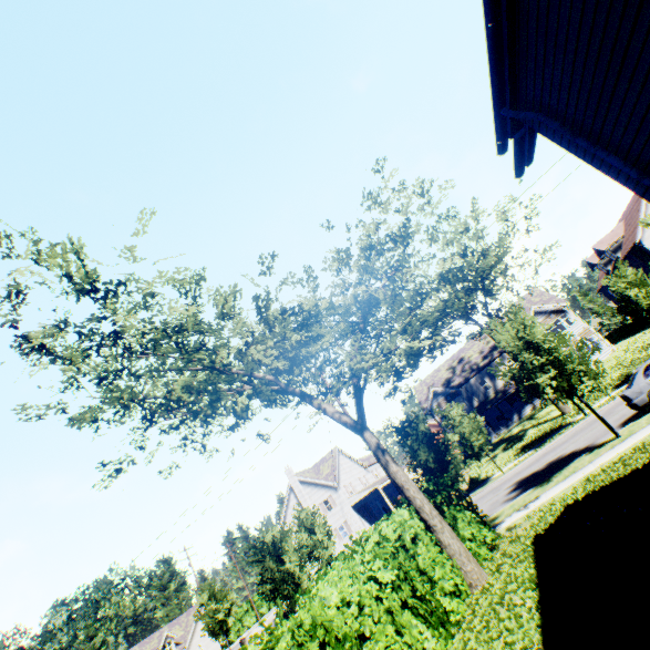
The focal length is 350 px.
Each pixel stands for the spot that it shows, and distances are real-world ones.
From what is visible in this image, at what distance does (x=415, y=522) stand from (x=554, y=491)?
824 centimetres

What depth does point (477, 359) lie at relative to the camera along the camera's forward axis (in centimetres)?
4488

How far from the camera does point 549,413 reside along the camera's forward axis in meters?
32.5

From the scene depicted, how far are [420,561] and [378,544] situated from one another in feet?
5.05

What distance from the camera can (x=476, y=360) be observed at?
4488 cm

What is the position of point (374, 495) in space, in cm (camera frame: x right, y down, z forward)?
(731, 2484, 5131)

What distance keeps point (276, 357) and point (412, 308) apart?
5139 millimetres

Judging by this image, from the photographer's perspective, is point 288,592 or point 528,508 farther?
point 288,592

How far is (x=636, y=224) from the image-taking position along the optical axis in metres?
35.7

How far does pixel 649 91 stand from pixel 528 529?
44.2 ft

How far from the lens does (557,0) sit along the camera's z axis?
440 cm

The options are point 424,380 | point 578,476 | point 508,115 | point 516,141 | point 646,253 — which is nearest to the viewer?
point 508,115

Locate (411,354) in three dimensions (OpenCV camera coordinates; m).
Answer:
(2.80, 0.97, 11.39)

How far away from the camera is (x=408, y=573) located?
7872mm

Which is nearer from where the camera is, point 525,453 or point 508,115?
point 508,115

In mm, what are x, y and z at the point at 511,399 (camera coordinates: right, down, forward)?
(21914, 8738, 41217)

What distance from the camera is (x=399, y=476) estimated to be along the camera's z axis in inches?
415

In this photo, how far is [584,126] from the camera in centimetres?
568

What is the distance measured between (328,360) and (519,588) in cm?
1159

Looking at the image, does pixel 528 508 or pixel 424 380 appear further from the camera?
pixel 424 380

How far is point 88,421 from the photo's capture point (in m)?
7.86

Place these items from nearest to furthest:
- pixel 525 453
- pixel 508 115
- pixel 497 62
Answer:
1. pixel 497 62
2. pixel 508 115
3. pixel 525 453

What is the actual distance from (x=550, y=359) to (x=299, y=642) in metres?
15.0
